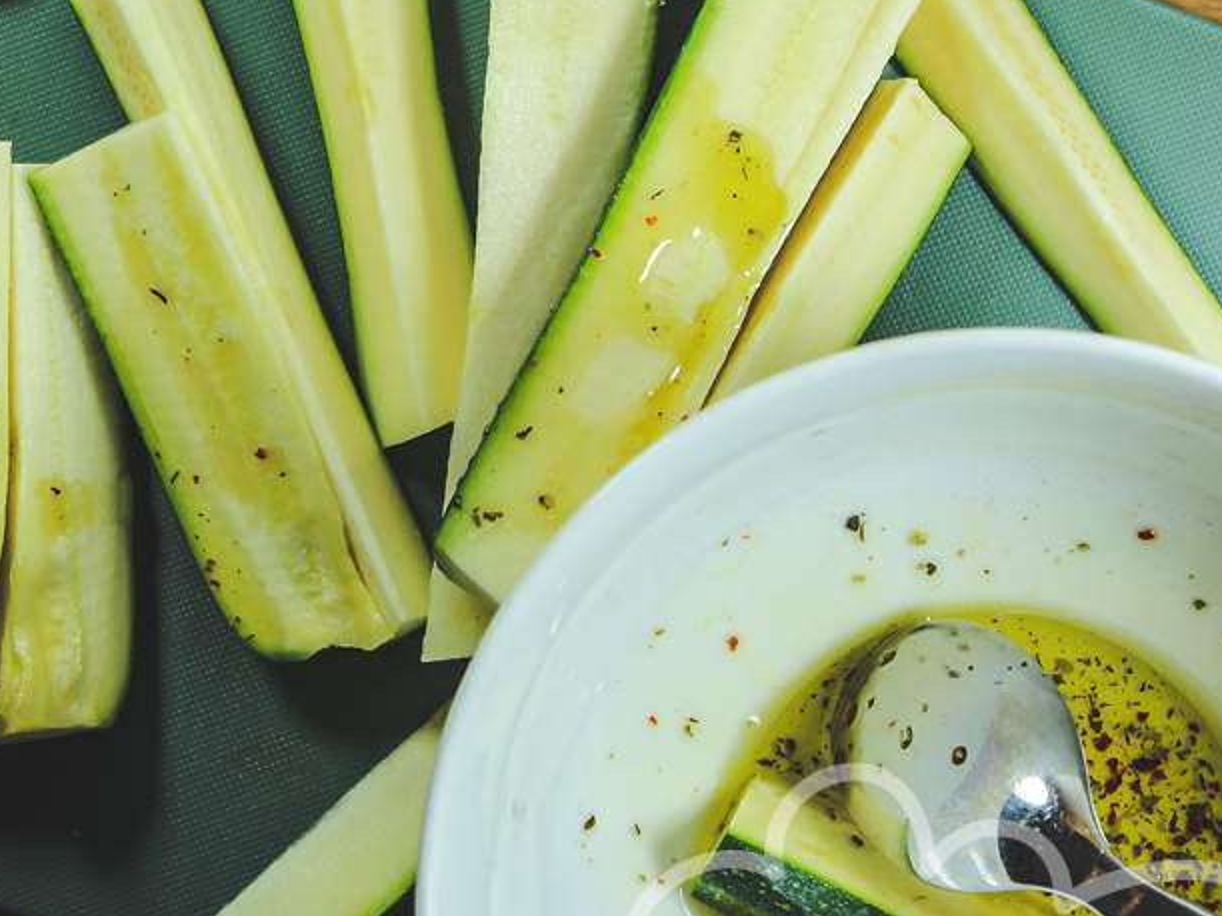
<question>Ignore everything else; how wide is the spoon bowl near column 957, row 751?</question>
<answer>39 mm</answer>
